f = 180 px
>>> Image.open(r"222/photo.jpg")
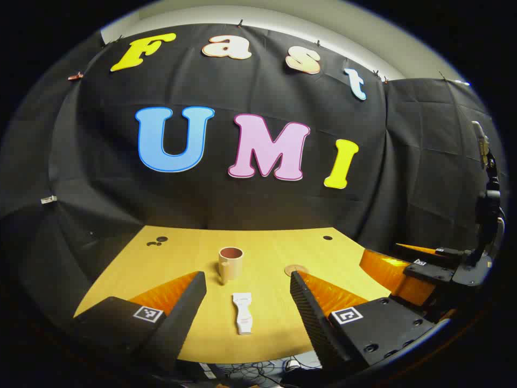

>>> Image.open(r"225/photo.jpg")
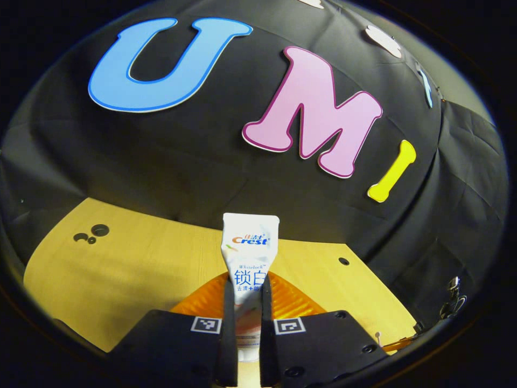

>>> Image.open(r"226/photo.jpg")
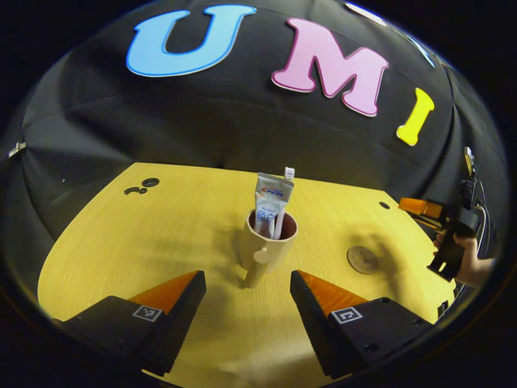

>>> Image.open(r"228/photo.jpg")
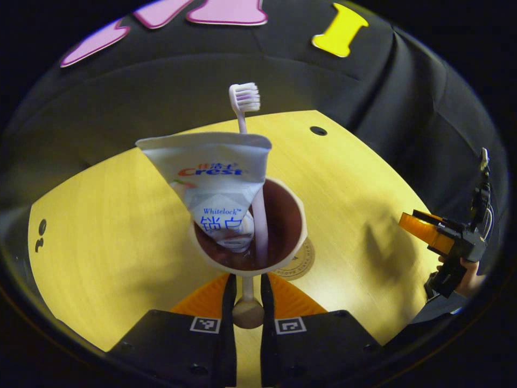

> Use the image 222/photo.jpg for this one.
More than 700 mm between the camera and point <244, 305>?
no
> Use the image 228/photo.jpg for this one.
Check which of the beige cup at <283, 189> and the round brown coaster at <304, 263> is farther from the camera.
the round brown coaster
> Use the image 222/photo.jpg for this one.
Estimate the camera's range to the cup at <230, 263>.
487 mm
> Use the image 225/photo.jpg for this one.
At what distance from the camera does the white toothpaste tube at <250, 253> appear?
126 mm
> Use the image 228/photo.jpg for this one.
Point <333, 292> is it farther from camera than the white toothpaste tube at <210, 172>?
yes
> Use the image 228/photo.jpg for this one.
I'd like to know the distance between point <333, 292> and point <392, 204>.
272 mm
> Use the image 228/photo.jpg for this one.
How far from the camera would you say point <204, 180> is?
78 mm
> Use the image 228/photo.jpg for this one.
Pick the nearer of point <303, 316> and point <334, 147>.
point <303, 316>
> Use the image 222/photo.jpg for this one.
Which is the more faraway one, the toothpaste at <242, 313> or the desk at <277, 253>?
the desk
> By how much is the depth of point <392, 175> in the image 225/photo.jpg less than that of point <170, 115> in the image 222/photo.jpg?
98 mm
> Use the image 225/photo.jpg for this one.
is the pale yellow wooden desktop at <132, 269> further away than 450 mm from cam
no
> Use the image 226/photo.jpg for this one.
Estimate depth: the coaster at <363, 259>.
308 mm
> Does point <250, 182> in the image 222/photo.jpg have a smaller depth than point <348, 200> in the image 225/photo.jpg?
no
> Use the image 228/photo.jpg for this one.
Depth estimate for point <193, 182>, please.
77 mm
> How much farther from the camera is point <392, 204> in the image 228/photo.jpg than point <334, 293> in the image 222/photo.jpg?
215 mm
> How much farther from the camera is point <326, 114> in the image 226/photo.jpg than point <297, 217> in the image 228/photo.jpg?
291 mm
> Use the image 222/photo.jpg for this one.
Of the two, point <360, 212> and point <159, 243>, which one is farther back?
point <360, 212>
